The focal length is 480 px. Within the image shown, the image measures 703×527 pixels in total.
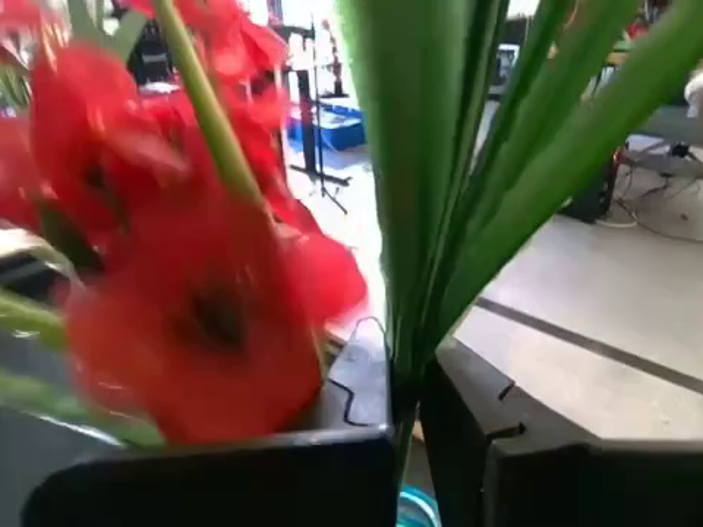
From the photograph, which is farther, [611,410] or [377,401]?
[611,410]

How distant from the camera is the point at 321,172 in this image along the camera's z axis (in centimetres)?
336.3

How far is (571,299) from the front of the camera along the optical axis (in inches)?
78.59

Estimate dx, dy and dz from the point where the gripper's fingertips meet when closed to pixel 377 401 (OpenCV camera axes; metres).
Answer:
(-0.013, 0.001, -0.040)

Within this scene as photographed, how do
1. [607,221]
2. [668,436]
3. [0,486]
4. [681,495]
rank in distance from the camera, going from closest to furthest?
1. [681,495]
2. [0,486]
3. [668,436]
4. [607,221]

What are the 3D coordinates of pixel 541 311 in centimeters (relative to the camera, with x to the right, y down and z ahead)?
(79.0, 19.8, 194.1)

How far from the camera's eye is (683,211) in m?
2.646

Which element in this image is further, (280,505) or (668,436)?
(668,436)

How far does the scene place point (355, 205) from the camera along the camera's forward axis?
2.849 m

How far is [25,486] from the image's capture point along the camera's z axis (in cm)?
32.1

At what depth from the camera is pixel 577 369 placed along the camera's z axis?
163.6 centimetres

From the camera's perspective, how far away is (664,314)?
189.1 cm

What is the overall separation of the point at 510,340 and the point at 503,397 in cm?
183.5

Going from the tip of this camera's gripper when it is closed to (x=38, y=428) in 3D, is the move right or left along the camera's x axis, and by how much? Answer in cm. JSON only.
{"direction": "left", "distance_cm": 24.9}

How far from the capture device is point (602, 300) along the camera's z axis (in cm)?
198.9

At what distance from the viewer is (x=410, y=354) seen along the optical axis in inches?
3.37

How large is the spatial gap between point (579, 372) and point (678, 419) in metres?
0.318

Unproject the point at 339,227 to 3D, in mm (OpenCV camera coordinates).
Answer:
(-63, -195, 2596)

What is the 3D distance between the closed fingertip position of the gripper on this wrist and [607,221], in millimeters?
2921

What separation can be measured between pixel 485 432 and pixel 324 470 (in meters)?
0.032

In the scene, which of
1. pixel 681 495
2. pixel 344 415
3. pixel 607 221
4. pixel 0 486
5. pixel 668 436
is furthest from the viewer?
pixel 607 221

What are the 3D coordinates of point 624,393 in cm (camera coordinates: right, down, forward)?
(90.9, 43.1, 153.1)

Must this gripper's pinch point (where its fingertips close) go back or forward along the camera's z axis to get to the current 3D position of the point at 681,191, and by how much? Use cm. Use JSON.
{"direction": "forward", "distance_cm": 277.7}

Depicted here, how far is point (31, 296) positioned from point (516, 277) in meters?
1.972

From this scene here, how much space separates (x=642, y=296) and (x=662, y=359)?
0.420m

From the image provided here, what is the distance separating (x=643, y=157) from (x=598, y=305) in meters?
1.222
